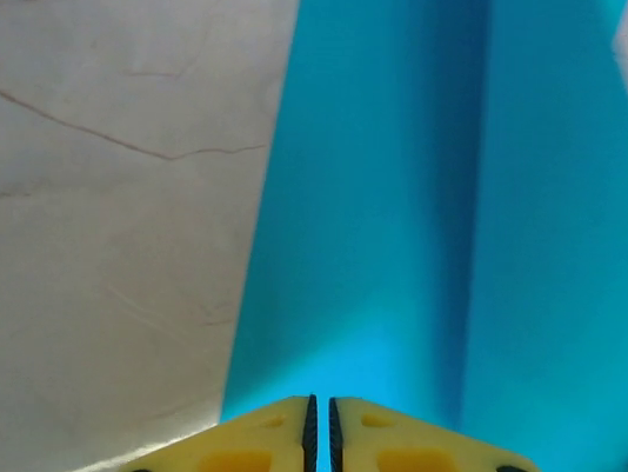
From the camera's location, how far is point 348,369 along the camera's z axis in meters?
0.110

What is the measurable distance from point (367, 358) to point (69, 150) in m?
0.079

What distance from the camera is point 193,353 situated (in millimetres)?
87

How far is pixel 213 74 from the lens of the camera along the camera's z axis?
0.070 meters

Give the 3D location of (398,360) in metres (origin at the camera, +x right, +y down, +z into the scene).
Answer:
(0.021, 0.032, 0.117)

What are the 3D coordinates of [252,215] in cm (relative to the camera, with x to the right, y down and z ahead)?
(-1.1, -0.4, 8.3)

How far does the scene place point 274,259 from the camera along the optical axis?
3.51 inches

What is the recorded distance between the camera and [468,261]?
0.119m

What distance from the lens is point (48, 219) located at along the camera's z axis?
64 millimetres

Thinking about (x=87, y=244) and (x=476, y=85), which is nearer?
(x=87, y=244)

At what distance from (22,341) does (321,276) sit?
0.054 m

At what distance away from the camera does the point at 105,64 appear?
6.1 cm

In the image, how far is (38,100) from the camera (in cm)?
5.9

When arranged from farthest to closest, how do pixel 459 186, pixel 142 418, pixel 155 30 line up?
pixel 459 186, pixel 142 418, pixel 155 30

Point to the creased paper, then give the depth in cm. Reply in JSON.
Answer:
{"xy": [420, 197], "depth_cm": 10.4}

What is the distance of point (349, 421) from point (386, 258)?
40 mm

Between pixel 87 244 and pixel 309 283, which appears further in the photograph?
pixel 309 283
